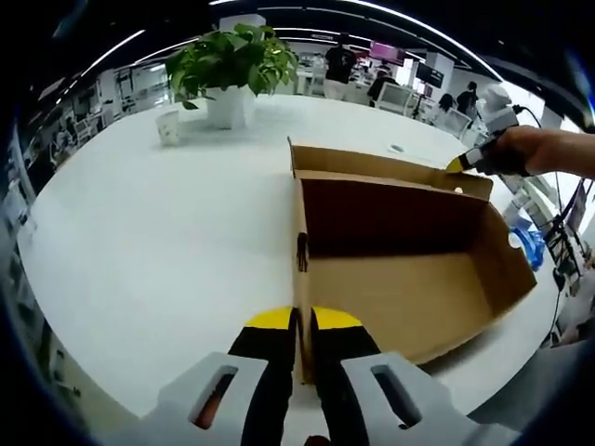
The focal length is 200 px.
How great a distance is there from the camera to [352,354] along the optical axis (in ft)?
0.218

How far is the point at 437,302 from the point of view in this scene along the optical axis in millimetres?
168

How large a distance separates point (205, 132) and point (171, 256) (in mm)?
410

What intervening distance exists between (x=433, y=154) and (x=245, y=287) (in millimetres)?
664

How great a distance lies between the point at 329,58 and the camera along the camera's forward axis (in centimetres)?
197.3

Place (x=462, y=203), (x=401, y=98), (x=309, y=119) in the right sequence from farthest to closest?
1. (x=401, y=98)
2. (x=309, y=119)
3. (x=462, y=203)

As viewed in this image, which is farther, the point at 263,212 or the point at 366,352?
the point at 263,212

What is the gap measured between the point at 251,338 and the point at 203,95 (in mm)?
505

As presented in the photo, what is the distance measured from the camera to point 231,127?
1.538 ft

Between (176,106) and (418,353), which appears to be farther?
(176,106)

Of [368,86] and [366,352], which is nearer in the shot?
[366,352]

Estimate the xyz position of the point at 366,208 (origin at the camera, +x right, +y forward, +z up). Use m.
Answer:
(0.059, 0.183, 0.012)

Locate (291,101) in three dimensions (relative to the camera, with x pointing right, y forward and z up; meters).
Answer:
(-0.060, 0.760, 0.533)

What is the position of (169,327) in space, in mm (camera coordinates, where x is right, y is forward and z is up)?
(-135, 140, -106)

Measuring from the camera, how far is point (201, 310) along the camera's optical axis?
6.28 inches

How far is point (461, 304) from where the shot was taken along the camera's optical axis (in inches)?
6.49

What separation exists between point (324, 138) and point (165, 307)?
47.1 cm

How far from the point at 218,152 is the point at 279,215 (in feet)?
0.757

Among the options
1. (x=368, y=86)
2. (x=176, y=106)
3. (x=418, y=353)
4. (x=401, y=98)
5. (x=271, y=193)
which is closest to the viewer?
(x=418, y=353)

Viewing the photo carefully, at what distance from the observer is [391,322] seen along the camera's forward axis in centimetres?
15.3

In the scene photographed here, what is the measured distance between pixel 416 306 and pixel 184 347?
0.232 meters

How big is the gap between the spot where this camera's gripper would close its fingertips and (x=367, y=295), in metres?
0.082

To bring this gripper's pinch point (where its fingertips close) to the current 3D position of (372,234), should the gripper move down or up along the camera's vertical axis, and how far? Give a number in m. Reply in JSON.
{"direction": "up", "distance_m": 0.036}

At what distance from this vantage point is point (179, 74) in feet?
0.969

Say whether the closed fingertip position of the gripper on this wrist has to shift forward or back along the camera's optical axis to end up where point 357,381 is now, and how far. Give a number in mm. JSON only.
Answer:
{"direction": "back", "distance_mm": 76}

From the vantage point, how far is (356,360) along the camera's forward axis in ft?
0.198

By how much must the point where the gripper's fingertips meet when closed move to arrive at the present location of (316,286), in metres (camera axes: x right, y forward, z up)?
(0.013, 0.053, -0.011)
